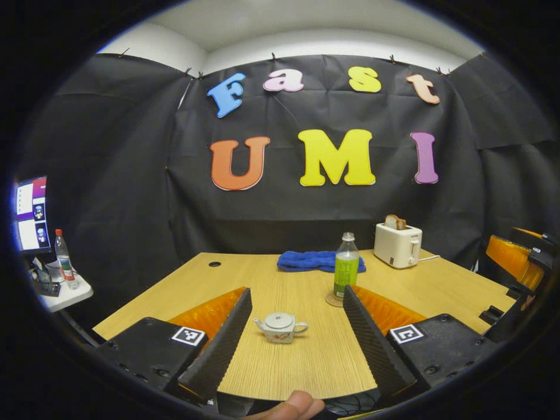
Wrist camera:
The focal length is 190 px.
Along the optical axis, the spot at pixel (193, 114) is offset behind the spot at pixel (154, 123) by 14.5cm.
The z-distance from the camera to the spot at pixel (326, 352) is 23.3cm.
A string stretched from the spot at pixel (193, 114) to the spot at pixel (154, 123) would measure 24.8cm.
